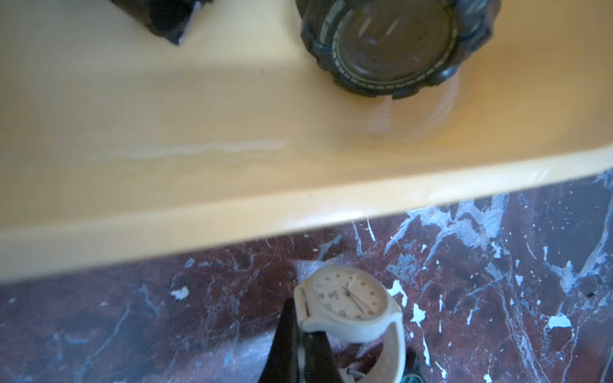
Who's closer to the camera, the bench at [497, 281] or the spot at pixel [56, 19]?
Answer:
spot at pixel [56, 19]
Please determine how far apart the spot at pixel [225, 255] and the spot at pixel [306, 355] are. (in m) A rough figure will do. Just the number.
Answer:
0.05
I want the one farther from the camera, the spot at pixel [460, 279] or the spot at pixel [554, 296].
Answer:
spot at pixel [554, 296]
